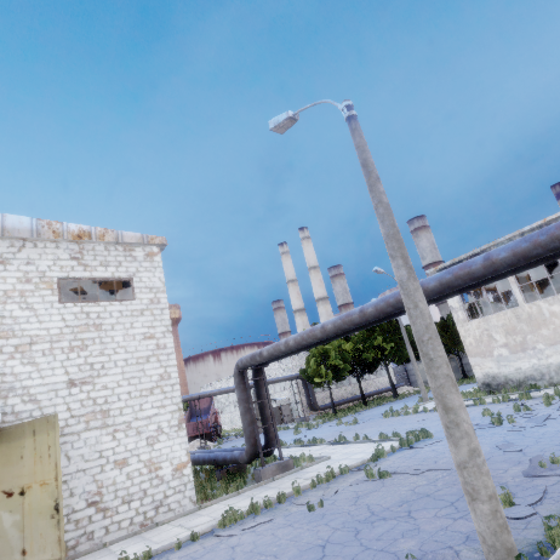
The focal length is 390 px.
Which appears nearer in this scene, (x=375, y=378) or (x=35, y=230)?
(x=35, y=230)

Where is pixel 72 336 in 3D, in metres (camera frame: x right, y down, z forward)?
(-7.85, 2.13, 14.56)

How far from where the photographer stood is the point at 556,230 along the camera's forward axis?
8.03m

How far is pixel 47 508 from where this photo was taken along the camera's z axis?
36.2 feet

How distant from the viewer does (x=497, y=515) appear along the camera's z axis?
6.07m

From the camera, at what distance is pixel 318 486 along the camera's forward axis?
1391cm

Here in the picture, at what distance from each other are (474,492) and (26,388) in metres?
13.7

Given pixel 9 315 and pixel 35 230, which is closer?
pixel 9 315

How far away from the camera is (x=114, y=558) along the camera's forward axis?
36.7ft

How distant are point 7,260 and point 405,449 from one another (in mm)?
17415

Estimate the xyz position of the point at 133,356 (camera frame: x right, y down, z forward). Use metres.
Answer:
(-5.89, 3.11, 15.59)

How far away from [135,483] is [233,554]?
629 cm

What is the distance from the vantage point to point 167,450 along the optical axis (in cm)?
1508

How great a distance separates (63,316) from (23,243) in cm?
326

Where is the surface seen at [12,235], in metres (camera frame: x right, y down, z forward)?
(-10.00, -1.65, 14.35)

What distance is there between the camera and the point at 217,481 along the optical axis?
1955cm

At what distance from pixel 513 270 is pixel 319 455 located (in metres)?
14.6

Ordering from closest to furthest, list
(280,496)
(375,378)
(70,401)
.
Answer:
(280,496), (70,401), (375,378)

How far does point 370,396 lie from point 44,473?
4435 cm

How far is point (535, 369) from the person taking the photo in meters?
25.7

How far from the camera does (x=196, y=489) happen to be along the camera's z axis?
56.1ft

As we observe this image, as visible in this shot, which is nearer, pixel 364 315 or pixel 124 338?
pixel 364 315

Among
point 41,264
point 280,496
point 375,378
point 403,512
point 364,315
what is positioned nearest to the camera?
point 403,512
